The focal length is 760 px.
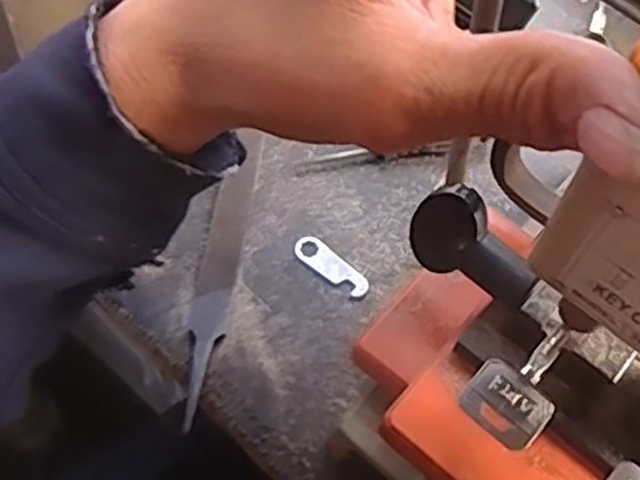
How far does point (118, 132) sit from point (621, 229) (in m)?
0.130

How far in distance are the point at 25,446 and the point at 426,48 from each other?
0.940 meters

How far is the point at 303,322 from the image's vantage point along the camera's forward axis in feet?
1.256

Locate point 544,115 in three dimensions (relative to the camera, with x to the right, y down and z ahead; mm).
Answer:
(46, -25, 154)

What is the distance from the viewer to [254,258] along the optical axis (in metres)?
0.393

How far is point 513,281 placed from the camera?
28.6 centimetres

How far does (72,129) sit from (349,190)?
231 millimetres

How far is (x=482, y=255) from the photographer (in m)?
0.290

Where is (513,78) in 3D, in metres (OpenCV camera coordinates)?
(0.039, -0.033, 0.154)

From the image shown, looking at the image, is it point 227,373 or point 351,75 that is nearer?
point 351,75

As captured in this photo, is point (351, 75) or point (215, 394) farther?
point (215, 394)

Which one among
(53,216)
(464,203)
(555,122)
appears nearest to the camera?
(555,122)

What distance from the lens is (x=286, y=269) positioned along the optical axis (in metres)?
0.391

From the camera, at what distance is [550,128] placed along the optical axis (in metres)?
0.156

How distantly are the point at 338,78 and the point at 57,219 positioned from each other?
96mm

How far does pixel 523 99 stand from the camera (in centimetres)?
15.4

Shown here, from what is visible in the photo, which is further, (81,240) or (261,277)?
(261,277)

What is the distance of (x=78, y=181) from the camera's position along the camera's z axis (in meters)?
0.210

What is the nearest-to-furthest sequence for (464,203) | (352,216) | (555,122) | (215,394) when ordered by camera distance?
(555,122)
(464,203)
(215,394)
(352,216)

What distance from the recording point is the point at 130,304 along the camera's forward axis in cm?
37.8

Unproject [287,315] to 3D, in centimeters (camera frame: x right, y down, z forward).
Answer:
(-1.6, 3.8, 38.4)

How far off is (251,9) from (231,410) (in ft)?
0.756

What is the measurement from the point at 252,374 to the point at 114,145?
19.1 cm
